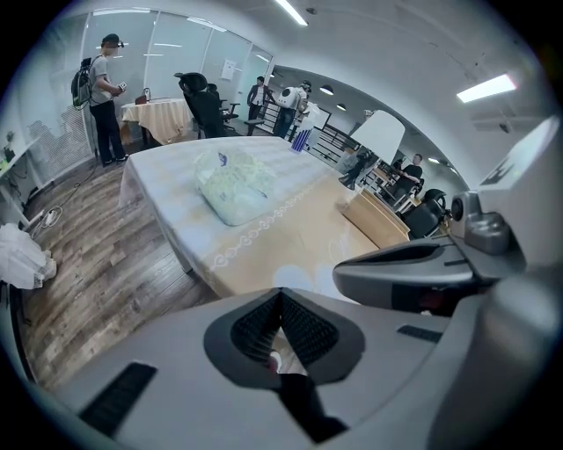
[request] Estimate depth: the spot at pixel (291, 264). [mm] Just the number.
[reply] 211
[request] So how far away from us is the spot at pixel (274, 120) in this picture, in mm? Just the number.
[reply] 3497
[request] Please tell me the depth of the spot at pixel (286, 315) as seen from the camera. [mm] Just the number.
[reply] 94
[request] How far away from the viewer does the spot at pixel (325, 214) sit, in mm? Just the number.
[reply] 350
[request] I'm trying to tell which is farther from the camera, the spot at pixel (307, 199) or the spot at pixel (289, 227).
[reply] spot at pixel (307, 199)
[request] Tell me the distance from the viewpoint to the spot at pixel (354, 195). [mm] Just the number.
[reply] 553
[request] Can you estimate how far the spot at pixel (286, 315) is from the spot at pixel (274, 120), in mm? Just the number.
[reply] 4743
